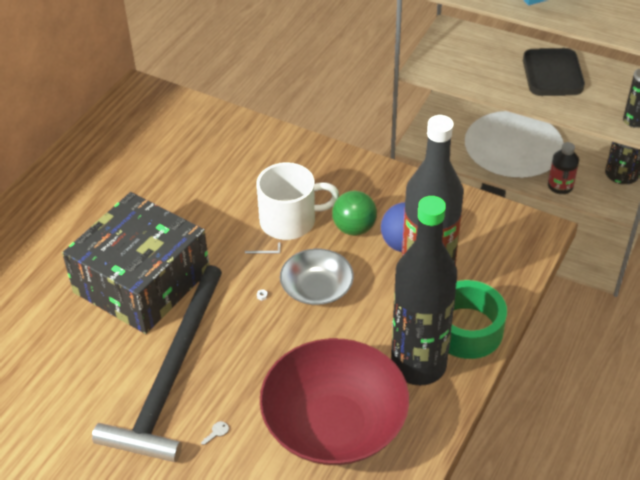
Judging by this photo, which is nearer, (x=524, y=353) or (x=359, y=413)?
(x=359, y=413)

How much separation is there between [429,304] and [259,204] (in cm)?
38.9

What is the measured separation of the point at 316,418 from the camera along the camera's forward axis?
1.405 meters

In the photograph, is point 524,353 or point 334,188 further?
point 524,353

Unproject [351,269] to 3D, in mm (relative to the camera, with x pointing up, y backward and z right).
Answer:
(-42, -1548, 45)

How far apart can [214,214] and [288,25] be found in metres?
1.970

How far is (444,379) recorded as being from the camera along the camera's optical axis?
144.9cm

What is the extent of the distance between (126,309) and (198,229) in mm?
148

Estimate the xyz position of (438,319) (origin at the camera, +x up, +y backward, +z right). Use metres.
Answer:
(-0.098, -1.345, 0.146)

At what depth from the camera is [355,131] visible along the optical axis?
3.167 metres

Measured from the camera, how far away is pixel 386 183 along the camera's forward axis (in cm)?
170.3

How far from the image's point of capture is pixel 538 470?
2.398 m

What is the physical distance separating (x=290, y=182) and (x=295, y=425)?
0.412 m

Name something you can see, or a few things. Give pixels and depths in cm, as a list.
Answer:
- bowl [334,401]: 142.3 cm

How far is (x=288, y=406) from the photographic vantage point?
1.409 m

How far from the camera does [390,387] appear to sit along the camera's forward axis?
140.5 centimetres

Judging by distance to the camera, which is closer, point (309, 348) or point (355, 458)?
point (355, 458)

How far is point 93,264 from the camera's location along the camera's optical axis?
1480mm
